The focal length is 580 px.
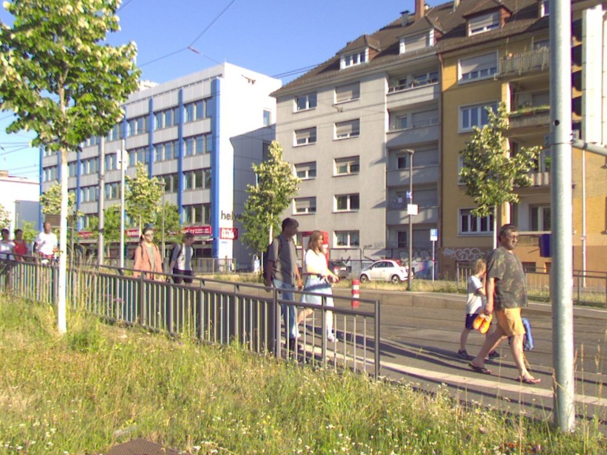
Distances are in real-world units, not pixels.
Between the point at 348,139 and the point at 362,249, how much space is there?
27.1 feet

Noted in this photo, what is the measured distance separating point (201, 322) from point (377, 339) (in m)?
2.93

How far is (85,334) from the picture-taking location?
785 cm

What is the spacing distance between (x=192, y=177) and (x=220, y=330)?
167 feet

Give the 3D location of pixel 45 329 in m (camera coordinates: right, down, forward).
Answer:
(-3.64, 1.41, 8.08)

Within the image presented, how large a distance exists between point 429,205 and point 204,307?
1402 inches

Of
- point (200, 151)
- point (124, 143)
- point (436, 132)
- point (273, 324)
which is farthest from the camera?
point (200, 151)

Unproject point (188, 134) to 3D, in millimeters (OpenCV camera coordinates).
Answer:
(-11275, -8877, 57332)

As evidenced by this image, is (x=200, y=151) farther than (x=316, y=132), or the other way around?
(x=200, y=151)

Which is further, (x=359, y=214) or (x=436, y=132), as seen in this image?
(x=359, y=214)

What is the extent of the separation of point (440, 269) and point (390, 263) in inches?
188

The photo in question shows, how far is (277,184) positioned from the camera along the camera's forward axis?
2511 cm

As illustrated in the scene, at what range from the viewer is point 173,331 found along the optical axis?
27.1ft

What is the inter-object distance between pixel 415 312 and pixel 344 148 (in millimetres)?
31081

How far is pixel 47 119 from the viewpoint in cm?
790

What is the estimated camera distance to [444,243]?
39479 millimetres

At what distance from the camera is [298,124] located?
48.3 meters

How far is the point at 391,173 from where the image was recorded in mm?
42466

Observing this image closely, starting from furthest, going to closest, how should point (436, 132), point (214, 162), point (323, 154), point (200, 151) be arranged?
1. point (200, 151)
2. point (214, 162)
3. point (323, 154)
4. point (436, 132)

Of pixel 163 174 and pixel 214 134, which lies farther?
pixel 163 174

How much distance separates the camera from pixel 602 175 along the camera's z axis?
102 feet

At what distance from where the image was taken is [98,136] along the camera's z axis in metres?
8.40

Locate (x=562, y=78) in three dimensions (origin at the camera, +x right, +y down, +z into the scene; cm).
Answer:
(210, -118, 488)
